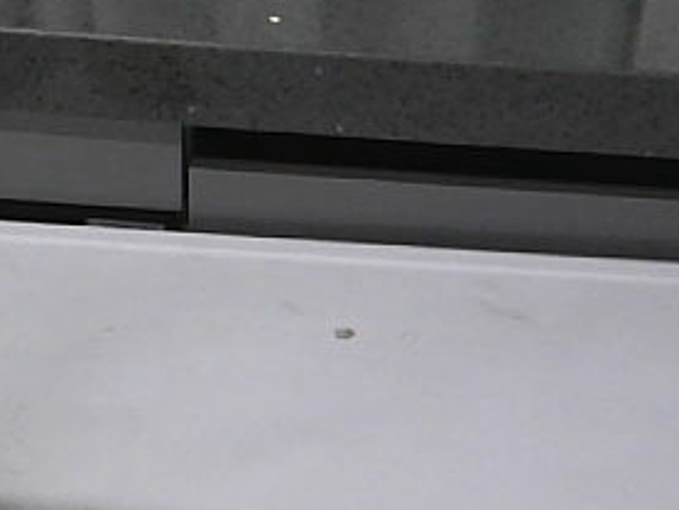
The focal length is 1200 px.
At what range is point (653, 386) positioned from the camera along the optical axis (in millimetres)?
487

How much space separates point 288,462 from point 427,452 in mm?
52

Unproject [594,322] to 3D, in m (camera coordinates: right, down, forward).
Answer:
(0.113, 0.030, 0.533)

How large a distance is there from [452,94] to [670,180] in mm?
128

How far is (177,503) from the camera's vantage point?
1.322 feet

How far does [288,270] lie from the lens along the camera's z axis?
56.2 centimetres

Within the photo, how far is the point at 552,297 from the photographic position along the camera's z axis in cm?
55.3

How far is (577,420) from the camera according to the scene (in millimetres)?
462

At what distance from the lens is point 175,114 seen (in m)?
0.561

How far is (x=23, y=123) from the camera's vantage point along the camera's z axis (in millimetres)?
582

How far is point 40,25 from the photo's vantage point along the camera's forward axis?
22.03 inches

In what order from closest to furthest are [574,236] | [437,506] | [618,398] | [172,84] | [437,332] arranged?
[437,506] → [618,398] → [437,332] → [172,84] → [574,236]

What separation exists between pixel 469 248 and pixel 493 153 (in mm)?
49

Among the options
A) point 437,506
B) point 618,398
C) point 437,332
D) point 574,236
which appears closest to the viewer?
point 437,506

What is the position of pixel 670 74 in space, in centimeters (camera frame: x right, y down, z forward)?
(14.8, -8.0, 54.9)

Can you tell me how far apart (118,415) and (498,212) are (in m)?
0.232

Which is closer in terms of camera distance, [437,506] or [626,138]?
[437,506]

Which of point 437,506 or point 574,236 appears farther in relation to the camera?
point 574,236

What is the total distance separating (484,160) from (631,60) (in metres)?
0.086

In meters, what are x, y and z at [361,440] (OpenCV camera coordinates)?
(0.008, 0.069, 0.443)

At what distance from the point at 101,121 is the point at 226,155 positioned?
63mm

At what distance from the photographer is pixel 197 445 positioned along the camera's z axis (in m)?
0.435

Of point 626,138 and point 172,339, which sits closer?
point 172,339
